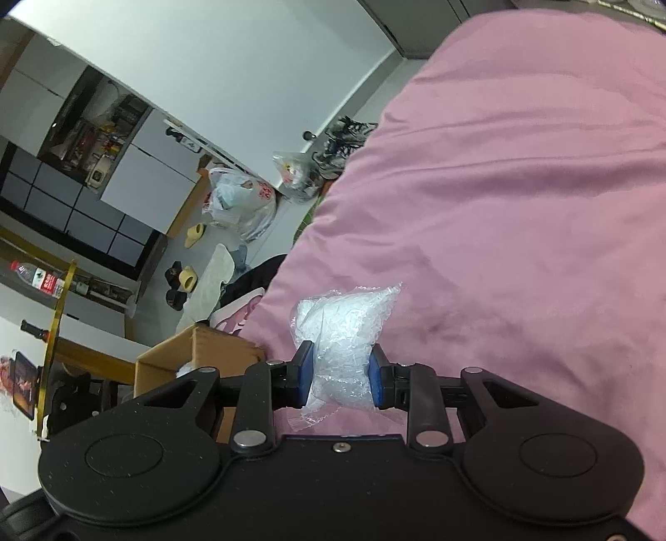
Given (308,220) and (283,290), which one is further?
(308,220)

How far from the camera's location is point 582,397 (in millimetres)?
127

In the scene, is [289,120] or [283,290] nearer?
[283,290]

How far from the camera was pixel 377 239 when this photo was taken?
0.916ft

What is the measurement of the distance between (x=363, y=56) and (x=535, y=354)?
4.572 ft

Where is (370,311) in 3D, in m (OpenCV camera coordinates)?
(0.011, 0.016, 0.130)

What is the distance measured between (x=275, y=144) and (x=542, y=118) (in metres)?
1.126

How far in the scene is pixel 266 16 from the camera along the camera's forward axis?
83.6 centimetres

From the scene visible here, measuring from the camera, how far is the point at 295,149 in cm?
120.9

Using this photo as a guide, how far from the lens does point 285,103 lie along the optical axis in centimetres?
108.4

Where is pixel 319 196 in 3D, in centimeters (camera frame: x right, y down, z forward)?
(-9.4, -29.7, 116.1)

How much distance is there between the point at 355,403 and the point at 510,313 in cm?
12.0

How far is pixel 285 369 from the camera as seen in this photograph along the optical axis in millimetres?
102

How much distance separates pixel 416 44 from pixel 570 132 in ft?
4.153

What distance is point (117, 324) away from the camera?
2.015 m

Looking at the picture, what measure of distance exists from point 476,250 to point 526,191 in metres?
0.061

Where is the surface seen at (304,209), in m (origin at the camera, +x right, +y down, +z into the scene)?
(-0.155, -0.254, 1.187)

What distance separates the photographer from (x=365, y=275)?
0.896ft

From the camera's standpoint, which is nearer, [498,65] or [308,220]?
[498,65]

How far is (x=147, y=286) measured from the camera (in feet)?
7.156

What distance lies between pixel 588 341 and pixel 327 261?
24.3 centimetres

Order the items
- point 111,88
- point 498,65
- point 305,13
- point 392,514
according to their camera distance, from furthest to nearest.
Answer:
point 111,88
point 305,13
point 498,65
point 392,514

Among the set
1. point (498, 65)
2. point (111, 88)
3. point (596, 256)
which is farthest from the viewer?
point (111, 88)
